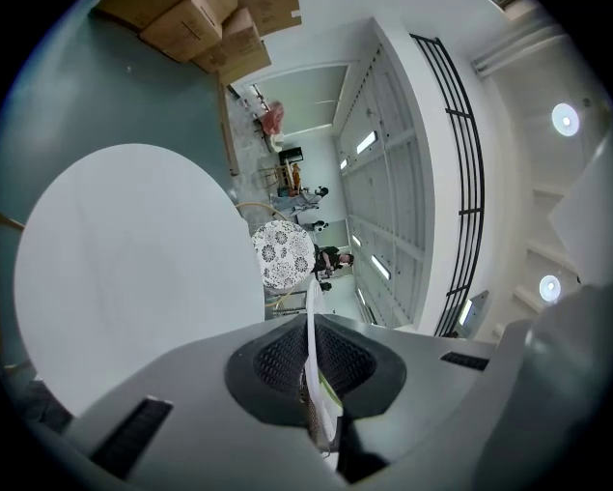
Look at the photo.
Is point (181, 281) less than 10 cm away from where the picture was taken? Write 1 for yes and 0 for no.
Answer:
0
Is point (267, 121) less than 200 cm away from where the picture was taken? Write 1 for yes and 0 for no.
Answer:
0
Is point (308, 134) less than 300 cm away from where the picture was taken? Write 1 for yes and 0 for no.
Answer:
0
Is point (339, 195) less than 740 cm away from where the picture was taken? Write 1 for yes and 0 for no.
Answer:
1
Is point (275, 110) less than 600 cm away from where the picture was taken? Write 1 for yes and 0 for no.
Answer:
1
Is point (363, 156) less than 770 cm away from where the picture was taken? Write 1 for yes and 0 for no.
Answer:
1
